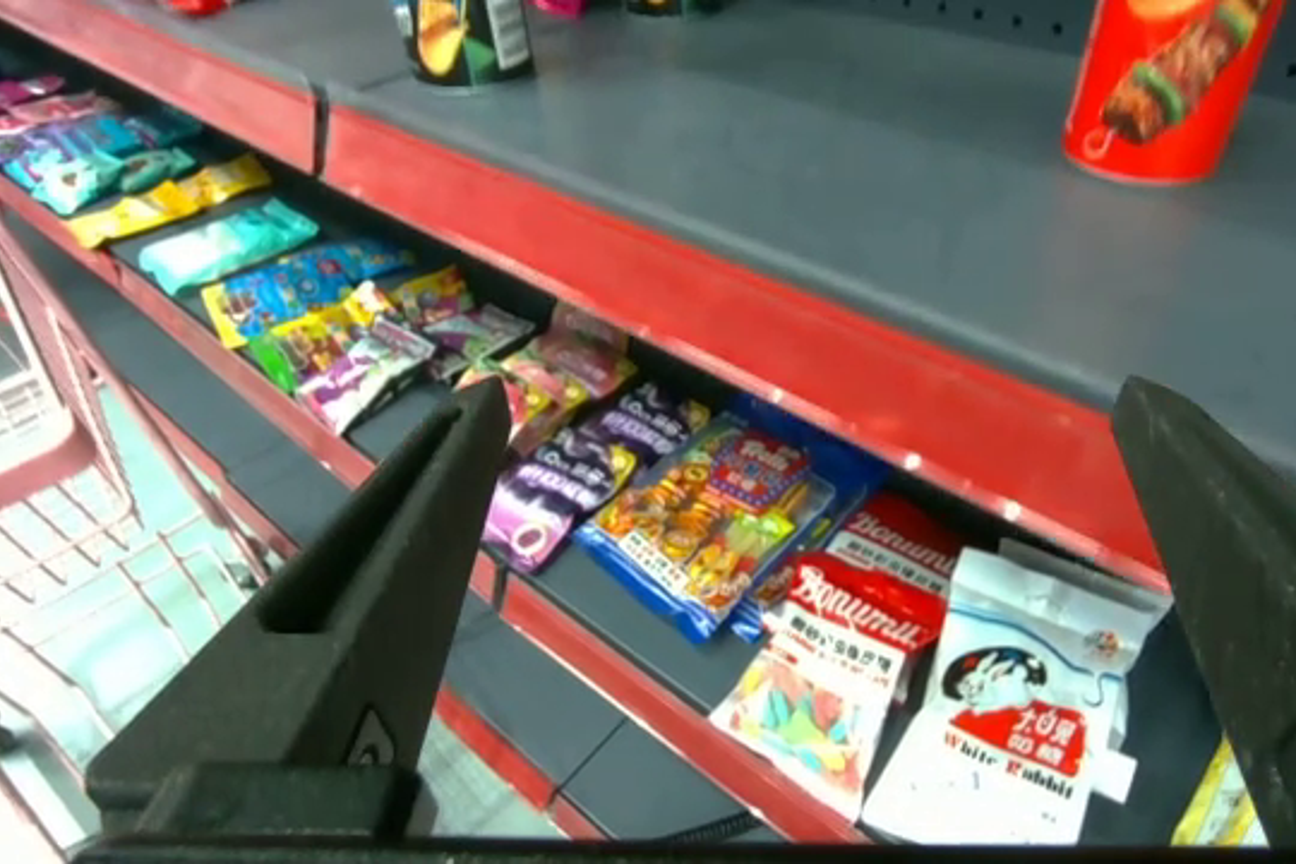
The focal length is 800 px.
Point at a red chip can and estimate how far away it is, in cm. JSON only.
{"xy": [1172, 51], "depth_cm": 29.9}
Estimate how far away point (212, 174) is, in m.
1.244
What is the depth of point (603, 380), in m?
0.883
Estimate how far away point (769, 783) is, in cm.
58.0
